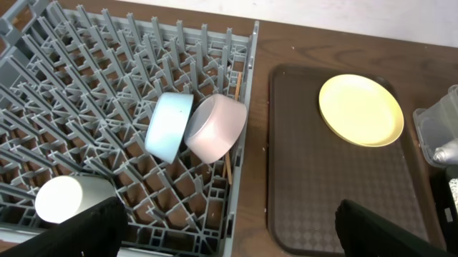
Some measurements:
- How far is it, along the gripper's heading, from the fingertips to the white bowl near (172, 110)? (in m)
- 0.237 metres
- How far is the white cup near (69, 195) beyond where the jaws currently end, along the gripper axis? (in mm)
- 156 millimetres
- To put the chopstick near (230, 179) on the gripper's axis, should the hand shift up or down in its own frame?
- Down
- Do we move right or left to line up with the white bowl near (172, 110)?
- Left
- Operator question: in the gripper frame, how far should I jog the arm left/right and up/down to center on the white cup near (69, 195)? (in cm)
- Left 20.7 centimetres, then down 13.4 centimetres
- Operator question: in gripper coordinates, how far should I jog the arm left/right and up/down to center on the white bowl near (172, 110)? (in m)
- Left 0.082 metres, then down 0.049 metres
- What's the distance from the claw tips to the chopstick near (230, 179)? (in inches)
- 9.4 inches
